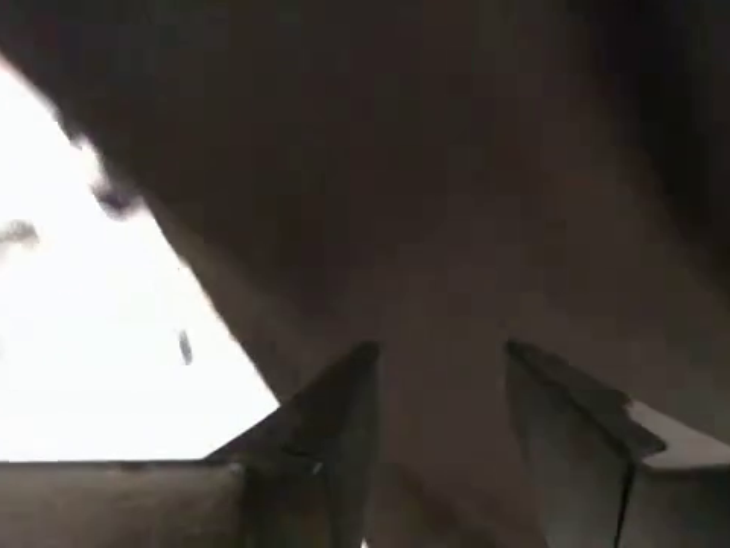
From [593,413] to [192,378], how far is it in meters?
0.196

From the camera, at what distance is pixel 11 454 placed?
218 millimetres

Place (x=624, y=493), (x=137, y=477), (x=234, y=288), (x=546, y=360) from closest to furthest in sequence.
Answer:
1. (x=137, y=477)
2. (x=624, y=493)
3. (x=546, y=360)
4. (x=234, y=288)

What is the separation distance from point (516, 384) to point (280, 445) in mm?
52

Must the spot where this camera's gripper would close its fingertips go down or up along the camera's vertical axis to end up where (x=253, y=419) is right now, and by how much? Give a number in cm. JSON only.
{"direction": "down", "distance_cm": 4.5}

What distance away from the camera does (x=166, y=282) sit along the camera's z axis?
0.230 metres

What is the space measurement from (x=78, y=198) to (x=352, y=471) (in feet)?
0.736

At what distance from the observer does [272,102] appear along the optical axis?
7.76 inches

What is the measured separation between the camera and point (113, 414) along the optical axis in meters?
0.222

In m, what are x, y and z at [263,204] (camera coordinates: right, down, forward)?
(-0.039, -0.027, 0.197)

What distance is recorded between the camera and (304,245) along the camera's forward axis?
0.198m

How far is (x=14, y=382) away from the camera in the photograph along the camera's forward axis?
0.222 m

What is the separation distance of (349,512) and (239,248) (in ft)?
0.462

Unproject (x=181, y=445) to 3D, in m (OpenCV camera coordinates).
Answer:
(-0.080, 0.075, 0.222)

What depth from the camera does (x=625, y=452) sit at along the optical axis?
0.190ft

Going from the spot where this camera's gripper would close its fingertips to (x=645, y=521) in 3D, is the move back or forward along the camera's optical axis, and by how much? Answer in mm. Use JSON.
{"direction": "back", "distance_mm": 54}

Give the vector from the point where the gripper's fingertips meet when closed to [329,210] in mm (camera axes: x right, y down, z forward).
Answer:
(-32, -45, 89)

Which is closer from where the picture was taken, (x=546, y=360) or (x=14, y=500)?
(x=14, y=500)

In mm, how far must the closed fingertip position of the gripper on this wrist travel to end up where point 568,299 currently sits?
112

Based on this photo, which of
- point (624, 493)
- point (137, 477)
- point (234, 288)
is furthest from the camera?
point (234, 288)

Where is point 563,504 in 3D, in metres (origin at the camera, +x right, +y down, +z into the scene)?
(0.032, 0.037, 0.075)

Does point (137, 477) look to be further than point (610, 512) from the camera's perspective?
No

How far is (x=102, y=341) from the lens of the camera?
0.225m

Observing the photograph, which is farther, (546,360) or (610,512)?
(546,360)

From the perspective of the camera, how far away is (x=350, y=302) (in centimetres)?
20.0

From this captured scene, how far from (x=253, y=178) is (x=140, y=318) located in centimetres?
8.7

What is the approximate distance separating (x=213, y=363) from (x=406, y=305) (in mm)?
95
